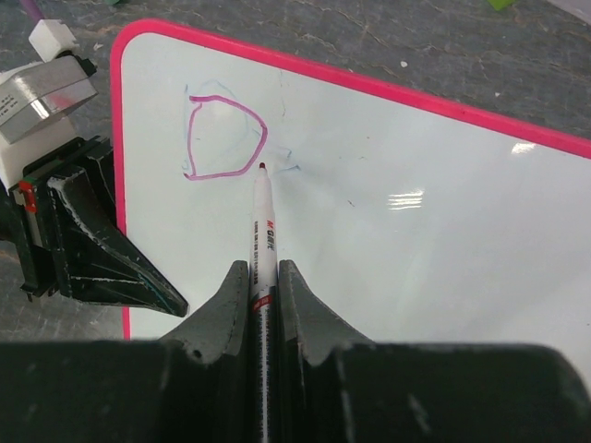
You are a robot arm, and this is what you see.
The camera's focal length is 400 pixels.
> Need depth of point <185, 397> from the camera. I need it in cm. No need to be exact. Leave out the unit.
5
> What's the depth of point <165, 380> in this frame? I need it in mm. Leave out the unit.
38
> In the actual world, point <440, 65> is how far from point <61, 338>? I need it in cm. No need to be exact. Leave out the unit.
46
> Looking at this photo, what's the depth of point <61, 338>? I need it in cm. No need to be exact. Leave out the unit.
36
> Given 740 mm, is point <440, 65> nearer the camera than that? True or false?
true
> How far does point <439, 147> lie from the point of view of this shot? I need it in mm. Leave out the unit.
178
